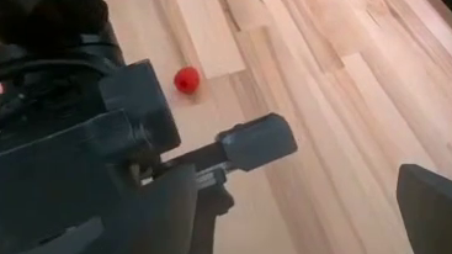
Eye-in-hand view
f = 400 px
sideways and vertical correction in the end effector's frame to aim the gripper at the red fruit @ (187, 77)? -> left 8.4 centimetres and down 4.7 centimetres
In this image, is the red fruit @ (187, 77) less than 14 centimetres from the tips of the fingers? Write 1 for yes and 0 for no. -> 0
